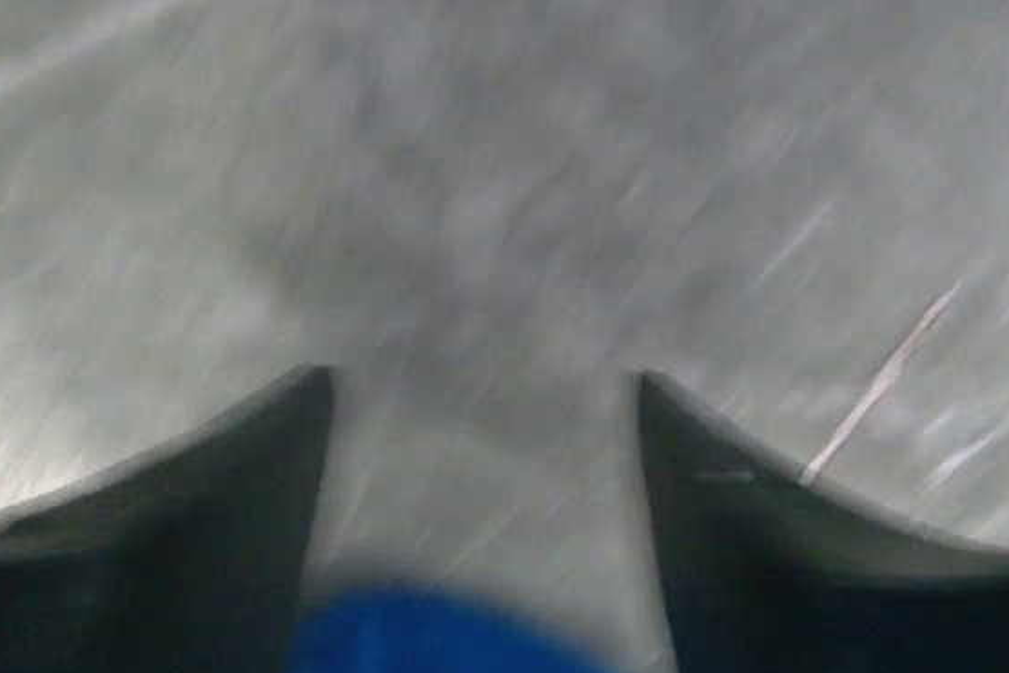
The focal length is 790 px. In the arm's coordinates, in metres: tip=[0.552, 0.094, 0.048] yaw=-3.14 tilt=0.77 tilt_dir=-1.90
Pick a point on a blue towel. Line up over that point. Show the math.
Blue towel: at (407, 655)
Spot straight below the gripper: (442, 343)
Error right in the picture ~ -0.009 m
Error up in the picture ~ -0.082 m
Picture right, in the arm's axes = (cos(yaw), sin(yaw)) = (cos(-3.14), sin(-3.14)) = (-1.000, -0.002)
Picture up, in the arm's axes = (-sin(yaw), cos(yaw)) = (0.002, -1.000)
Move = error right * picture right + error up * picture up = -0.009 * (-1.000, -0.002) + (-0.082) * (0.002, -1.000) = (0.009, 0.082) m
Target = tip + move = (0.552, 0.094) + (0.009, 0.082) = (0.561, 0.176) m
Length of the move = sqrt(0.009**2 + 0.082**2) = 0.082 m
Lined up before the move (within 0.02 m)? 0.082 >= 0.02, so no
